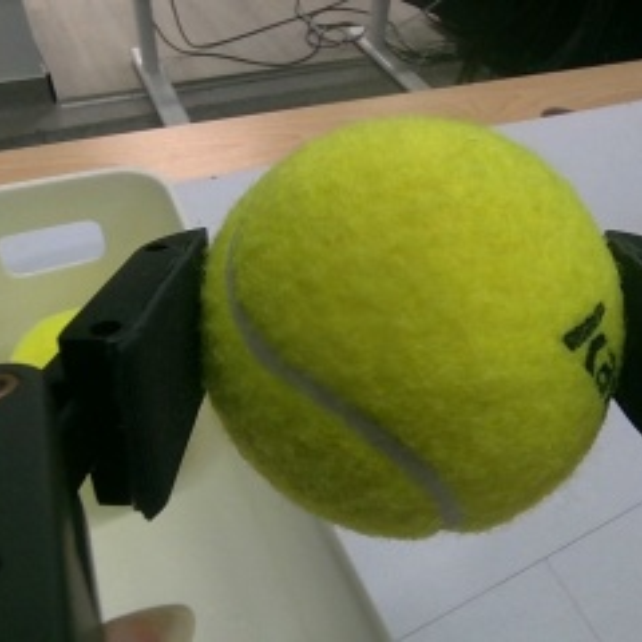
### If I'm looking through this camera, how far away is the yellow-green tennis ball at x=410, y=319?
Looking through the camera, the yellow-green tennis ball at x=410, y=319 is about 2.4 in away.

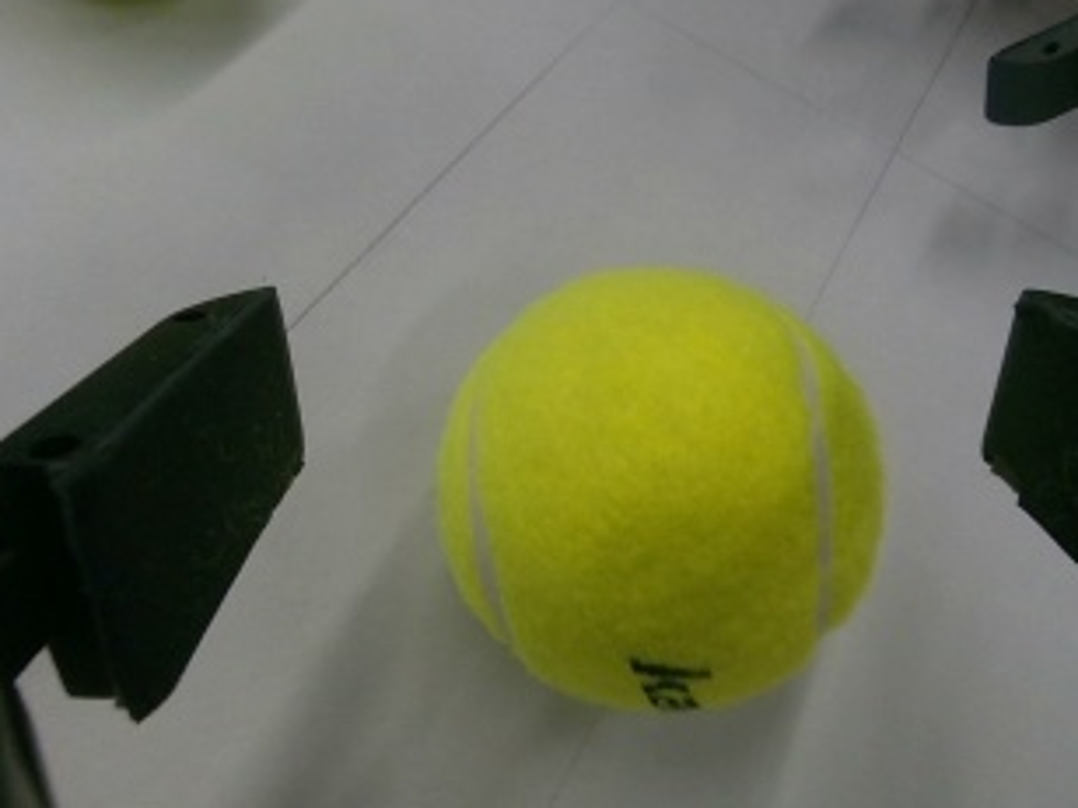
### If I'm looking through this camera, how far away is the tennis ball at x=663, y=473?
Looking through the camera, the tennis ball at x=663, y=473 is about 3.5 in away.

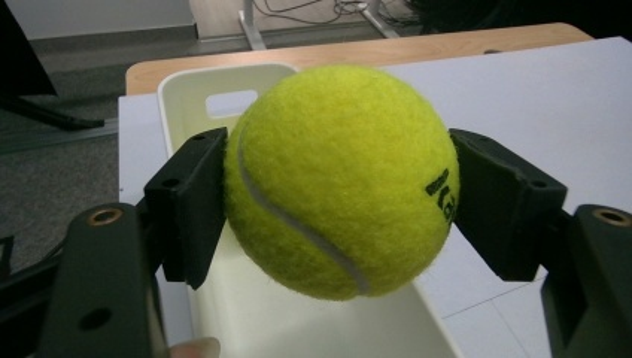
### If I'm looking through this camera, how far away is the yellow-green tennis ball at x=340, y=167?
Looking through the camera, the yellow-green tennis ball at x=340, y=167 is about 2.4 in away.

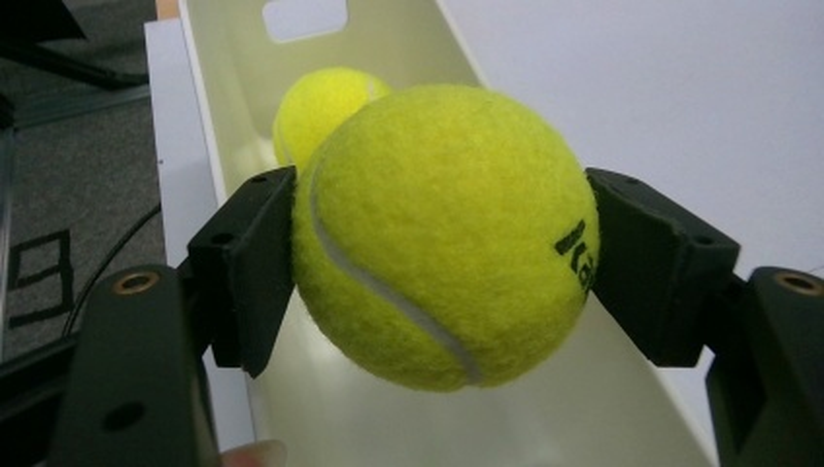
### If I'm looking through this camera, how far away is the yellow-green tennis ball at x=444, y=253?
Looking through the camera, the yellow-green tennis ball at x=444, y=253 is about 2.4 in away.

